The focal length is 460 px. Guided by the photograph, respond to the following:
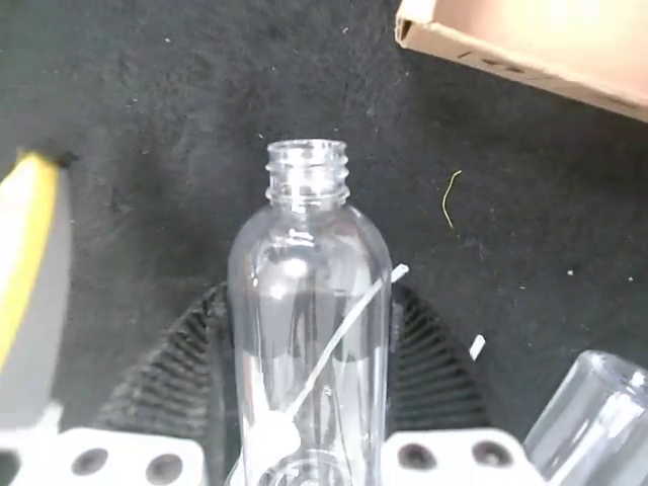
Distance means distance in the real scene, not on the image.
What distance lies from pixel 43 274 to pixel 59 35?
10.1 centimetres

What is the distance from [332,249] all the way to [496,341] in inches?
4.28

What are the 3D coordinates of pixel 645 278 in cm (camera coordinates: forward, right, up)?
(17.8, 12.7, -1.6)

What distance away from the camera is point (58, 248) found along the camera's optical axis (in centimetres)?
20.0

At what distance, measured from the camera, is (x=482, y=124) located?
6.53 inches

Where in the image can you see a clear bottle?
[309, 285]

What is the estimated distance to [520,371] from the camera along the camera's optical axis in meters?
0.195

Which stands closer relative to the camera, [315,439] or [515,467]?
[515,467]

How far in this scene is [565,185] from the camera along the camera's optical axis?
170mm

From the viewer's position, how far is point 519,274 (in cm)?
18.2

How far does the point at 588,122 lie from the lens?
0.533 ft

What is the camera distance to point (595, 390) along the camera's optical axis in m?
0.185

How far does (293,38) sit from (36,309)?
16.5cm

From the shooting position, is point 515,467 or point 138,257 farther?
point 138,257

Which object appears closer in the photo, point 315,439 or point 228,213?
point 315,439

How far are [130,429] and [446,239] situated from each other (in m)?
0.132

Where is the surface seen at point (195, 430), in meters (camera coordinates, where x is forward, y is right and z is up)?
(0.087, -0.023, -0.036)

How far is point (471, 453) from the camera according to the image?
0.258 ft
